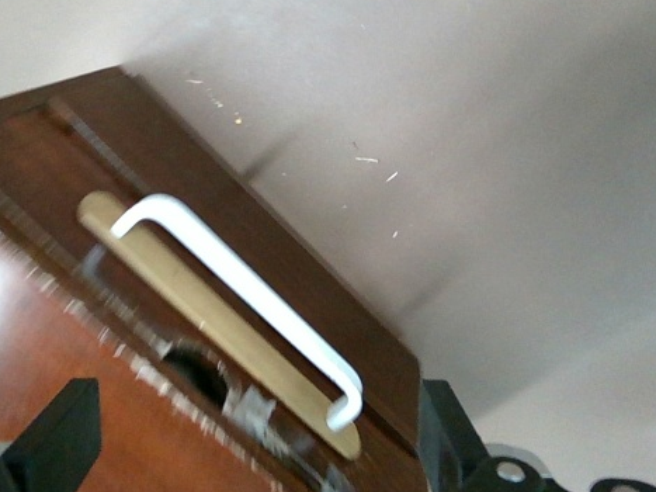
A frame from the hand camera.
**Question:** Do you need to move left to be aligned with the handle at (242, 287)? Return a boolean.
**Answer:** True

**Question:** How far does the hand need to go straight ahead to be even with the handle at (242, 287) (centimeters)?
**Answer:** The handle at (242, 287) is 11.6 cm ahead.

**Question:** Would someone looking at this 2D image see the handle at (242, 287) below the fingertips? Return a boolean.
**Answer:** False.

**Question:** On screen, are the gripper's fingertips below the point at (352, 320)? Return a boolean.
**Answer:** True.

